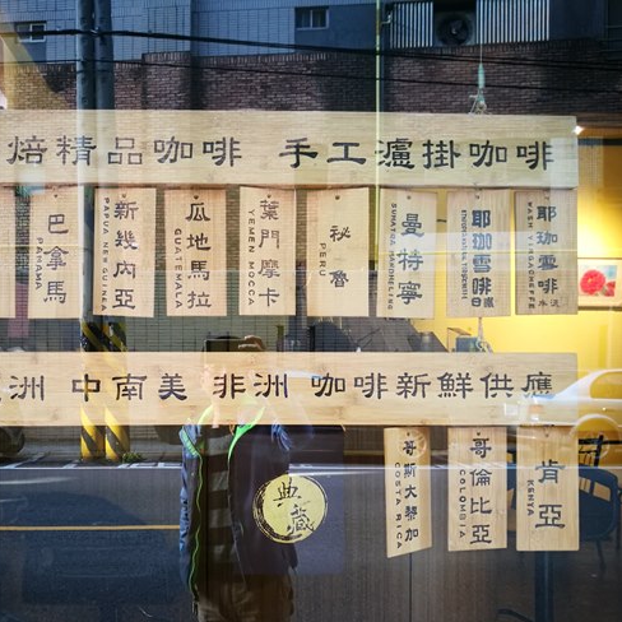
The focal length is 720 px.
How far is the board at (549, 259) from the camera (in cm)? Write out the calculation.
Opposite edges: (548, 190), (547, 315)
True span: about 22.0 cm
Span in the image = sqrt((548 - 547)^2 + (315 - 190)^2) = 125 px
Depth = focal length * true span / span in the image = 720 * 22.0 / 125 = 126.7 cm
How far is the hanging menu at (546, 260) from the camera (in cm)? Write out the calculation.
Opposite edges: (548, 190), (547, 314)
True span: about 22.0 cm
Span in the image = sqrt((548 - 547)^2 + (314 - 190)^2) = 124 px
Depth = focal length * true span / span in the image = 720 * 22.0 / 124 = 127.7 cm
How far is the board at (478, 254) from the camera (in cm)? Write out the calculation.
Opposite edges: (479, 189), (478, 318)
True span: about 22.7 cm
Span in the image = sqrt((479 - 478)^2 + (318 - 189)^2) = 129 px
Depth = focal length * true span / span in the image = 720 * 22.7 / 129 = 126.7 cm
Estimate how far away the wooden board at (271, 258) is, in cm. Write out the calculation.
Opposite edges: (267, 188), (267, 315)
True span: about 22.4 cm
Span in the image = 315 - 188 = 127 px
Depth = focal length * true span / span in the image = 720 * 22.4 / 127 = 127.0 cm
